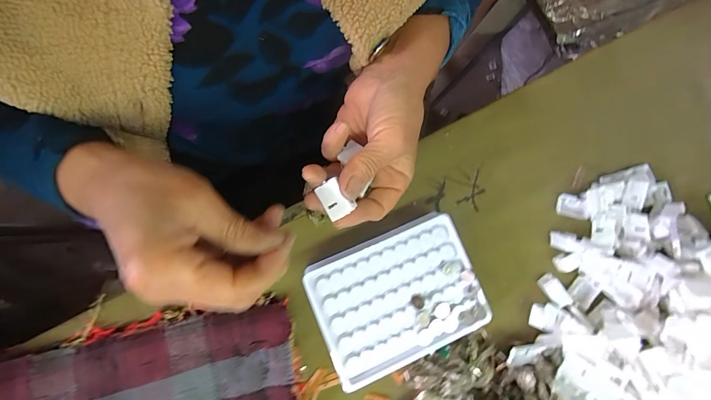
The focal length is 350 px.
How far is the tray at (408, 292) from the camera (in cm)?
29.1
